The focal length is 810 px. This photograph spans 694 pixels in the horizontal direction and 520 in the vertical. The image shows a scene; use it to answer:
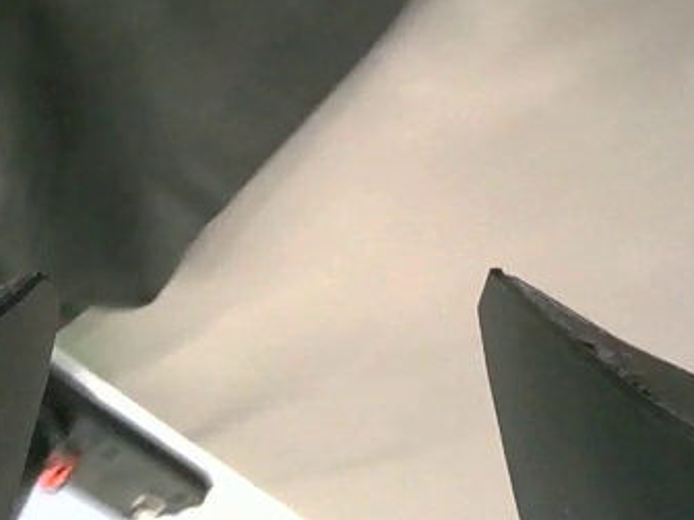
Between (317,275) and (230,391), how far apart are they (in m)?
0.088

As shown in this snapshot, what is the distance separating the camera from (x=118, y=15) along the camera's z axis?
189 millimetres

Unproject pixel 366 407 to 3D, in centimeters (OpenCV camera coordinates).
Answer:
(0.7, 5.5, 31.1)

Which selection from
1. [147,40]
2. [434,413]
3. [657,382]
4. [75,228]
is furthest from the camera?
[434,413]

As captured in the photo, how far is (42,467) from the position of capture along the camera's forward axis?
37.3cm

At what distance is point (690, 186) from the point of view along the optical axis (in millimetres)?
203

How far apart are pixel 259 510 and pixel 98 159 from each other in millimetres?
232

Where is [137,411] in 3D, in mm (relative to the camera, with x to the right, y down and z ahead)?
(-92, 66, 356)

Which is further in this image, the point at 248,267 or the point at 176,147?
the point at 248,267

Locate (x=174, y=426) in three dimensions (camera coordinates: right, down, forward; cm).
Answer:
(-7.6, 7.3, 35.9)

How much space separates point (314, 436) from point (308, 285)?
94 mm

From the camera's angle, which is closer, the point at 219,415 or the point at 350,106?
the point at 350,106

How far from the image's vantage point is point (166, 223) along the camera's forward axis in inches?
9.30

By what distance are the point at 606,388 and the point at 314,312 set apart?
0.182 m

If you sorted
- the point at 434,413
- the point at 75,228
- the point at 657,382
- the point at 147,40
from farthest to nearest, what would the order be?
the point at 434,413, the point at 75,228, the point at 147,40, the point at 657,382

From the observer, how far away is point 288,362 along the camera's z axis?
30.1 centimetres

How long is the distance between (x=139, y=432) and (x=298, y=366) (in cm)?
10.4

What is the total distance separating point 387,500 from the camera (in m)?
0.361

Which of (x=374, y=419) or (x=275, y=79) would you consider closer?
(x=275, y=79)

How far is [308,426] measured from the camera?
1.085ft

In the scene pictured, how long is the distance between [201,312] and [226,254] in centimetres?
3.6

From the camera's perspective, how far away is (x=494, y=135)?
0.205 m

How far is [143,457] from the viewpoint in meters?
0.368
